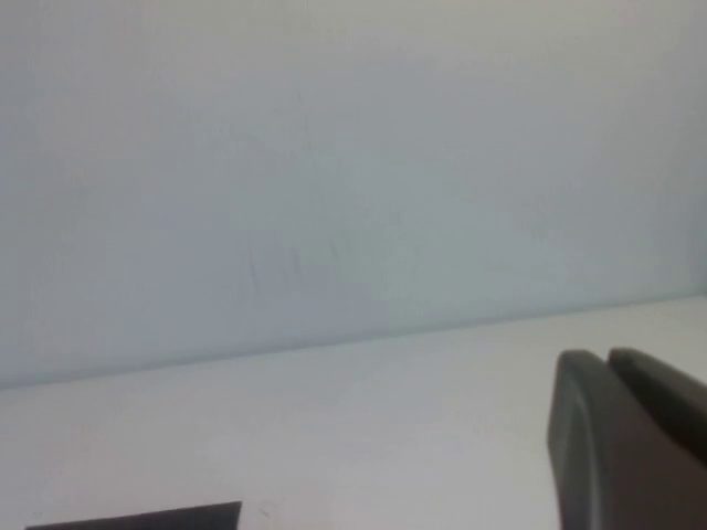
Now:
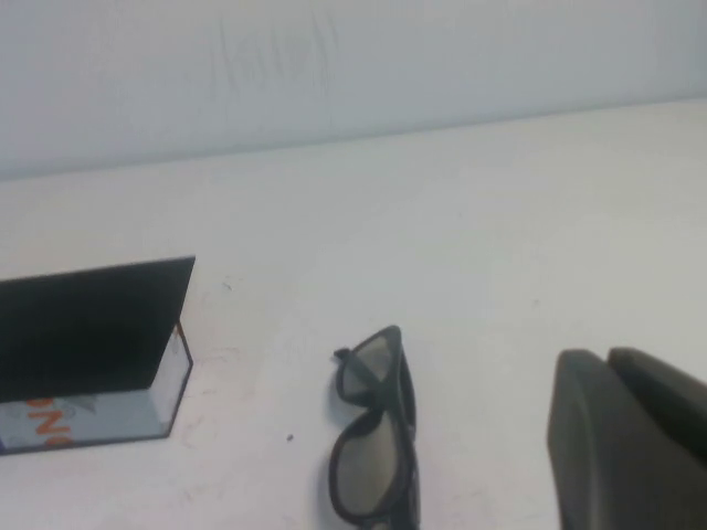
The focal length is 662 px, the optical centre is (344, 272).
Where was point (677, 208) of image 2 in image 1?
hidden
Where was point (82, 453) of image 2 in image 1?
out of view
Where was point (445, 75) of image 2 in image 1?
[448, 288]
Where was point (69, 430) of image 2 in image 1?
out of view
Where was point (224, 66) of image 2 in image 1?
[252, 287]
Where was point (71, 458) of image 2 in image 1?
out of view
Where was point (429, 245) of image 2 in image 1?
[444, 467]
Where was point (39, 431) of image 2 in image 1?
out of view
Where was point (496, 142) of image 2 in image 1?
[499, 350]
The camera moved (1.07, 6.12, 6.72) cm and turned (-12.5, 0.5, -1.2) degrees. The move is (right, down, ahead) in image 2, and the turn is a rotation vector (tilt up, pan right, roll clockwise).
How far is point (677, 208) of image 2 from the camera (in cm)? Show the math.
Same point in image 1: hidden, so can't triangulate
Depth by eye ≈ 52.6 cm
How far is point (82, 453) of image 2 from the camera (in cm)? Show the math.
Same point in image 1: out of view, so can't triangulate
Depth by eye ≈ 36.1 cm
